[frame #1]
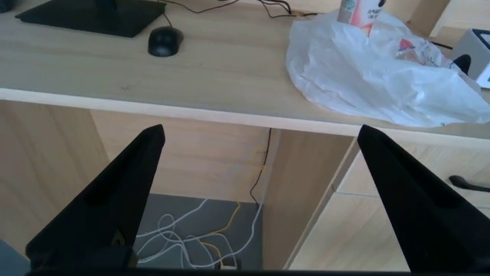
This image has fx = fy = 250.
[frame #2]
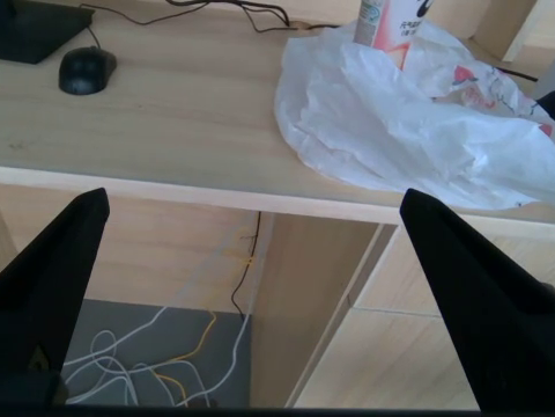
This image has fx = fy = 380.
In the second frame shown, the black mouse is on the left.
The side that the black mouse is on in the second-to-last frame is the left.
